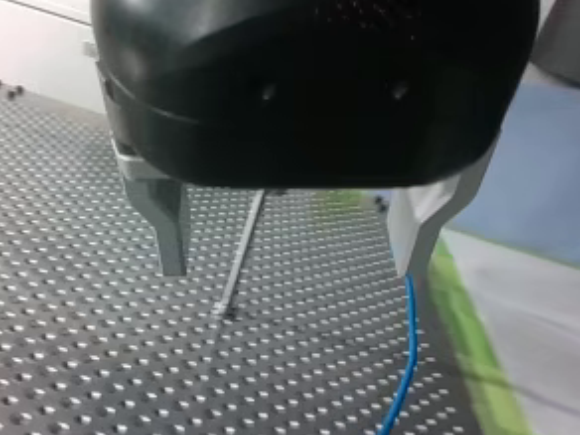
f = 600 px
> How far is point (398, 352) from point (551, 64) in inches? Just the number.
43.3
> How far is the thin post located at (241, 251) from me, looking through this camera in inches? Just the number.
17.4
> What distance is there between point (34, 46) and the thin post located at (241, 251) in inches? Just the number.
37.7
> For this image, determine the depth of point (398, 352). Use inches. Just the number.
19.4
